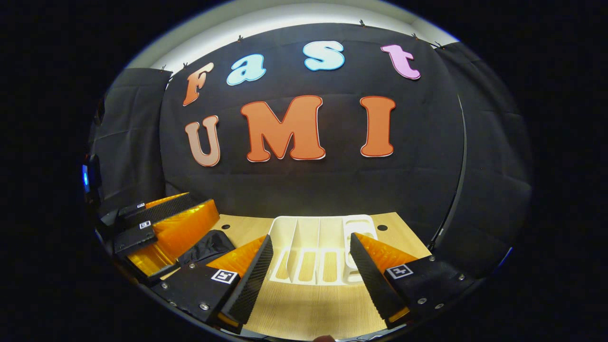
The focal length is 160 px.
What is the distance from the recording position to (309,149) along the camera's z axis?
616 millimetres

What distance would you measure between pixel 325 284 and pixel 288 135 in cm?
63.5

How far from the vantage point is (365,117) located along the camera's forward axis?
1.785ft

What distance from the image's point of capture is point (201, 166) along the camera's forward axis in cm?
71.3

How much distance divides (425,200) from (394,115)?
0.557m

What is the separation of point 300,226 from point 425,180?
2.203 feet

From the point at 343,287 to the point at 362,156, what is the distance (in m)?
0.567

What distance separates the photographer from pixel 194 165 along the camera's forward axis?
71.3cm

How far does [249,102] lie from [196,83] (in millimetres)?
444

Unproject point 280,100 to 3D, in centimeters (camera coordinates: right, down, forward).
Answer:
(-10.0, -34.8, 55.2)

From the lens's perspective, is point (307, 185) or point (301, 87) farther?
point (307, 185)

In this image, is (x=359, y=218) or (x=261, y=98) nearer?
(x=359, y=218)

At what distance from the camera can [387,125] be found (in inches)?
21.38

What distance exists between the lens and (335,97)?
0.527 metres

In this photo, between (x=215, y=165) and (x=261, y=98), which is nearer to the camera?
(x=261, y=98)

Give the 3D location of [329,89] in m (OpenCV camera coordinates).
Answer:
(0.098, -0.394, 0.518)

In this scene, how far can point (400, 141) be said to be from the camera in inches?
22.12

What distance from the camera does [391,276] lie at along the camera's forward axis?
0.192 feet

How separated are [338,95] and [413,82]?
40.7cm

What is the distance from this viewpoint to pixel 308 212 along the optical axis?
0.760 metres

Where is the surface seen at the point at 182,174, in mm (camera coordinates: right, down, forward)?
(-803, -9, 749)
